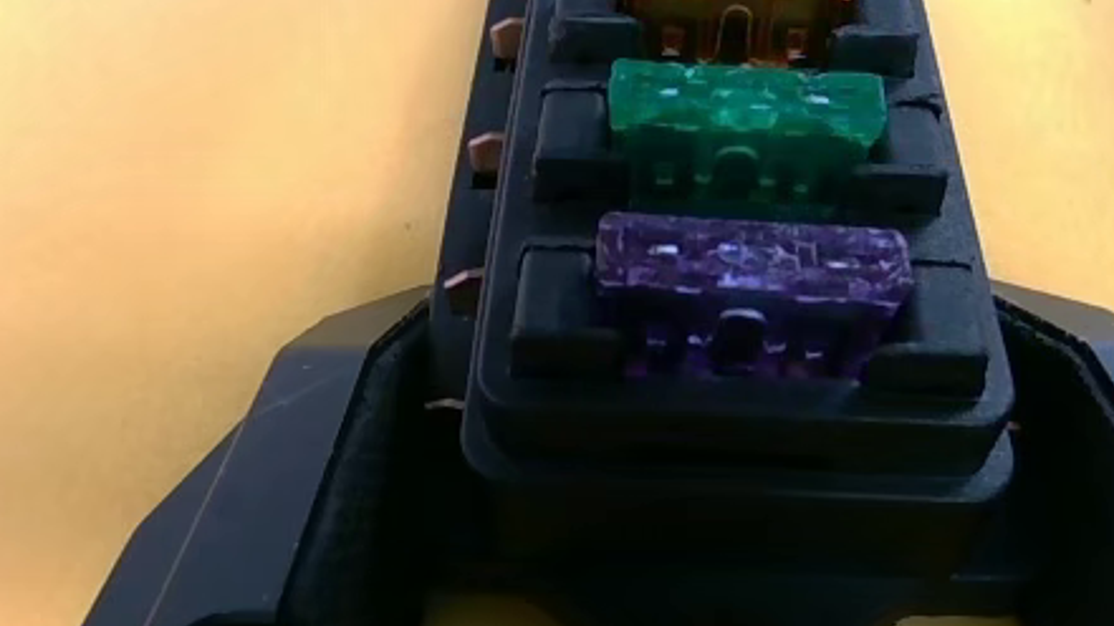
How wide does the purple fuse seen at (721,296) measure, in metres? approx. 0.010 m
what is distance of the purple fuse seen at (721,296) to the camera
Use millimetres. approx. 64 mm
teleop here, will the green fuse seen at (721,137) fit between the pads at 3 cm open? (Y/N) Y
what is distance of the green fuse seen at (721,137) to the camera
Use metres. approx. 0.075 m
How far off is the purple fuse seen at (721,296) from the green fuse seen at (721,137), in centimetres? approx. 1.5 cm
